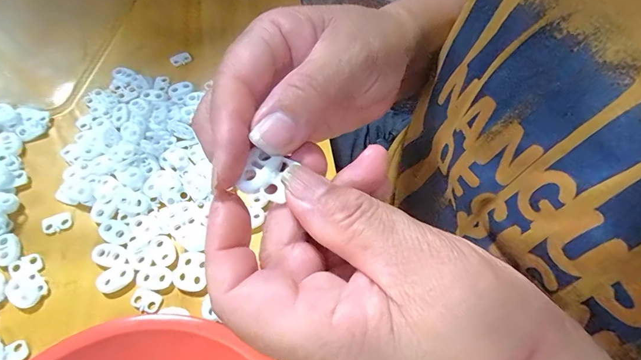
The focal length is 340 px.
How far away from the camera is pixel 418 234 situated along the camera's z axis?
10.8cm

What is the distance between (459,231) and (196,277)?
0.171 meters

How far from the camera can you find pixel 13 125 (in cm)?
27.8

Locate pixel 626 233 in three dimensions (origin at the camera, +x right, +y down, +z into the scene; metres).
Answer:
(0.114, 0.020, 0.128)

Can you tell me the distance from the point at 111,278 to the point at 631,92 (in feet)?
0.980

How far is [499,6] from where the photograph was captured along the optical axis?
18.2 cm

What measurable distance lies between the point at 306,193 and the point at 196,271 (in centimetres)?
15.0

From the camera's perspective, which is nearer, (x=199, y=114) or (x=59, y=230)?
(x=199, y=114)

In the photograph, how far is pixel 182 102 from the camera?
0.977ft

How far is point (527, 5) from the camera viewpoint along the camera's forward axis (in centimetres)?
16.4

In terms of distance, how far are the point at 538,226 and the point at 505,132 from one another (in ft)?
0.162

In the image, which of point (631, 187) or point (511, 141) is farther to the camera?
point (511, 141)

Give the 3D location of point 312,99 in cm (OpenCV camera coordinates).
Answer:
(-0.3, -3.1, 13.2)

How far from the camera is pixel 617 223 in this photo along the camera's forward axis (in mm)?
131

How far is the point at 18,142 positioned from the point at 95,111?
60 mm

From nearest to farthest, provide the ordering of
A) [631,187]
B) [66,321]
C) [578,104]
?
1. [631,187]
2. [578,104]
3. [66,321]

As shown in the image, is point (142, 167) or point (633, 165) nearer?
point (633, 165)

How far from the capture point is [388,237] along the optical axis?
4.26 inches

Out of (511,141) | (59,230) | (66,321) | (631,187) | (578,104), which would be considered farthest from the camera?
(59,230)

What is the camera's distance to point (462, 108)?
19.8 cm

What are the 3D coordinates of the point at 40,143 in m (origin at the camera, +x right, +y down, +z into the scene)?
(-0.227, -0.029, 0.279)

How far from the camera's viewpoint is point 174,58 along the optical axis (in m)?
0.321
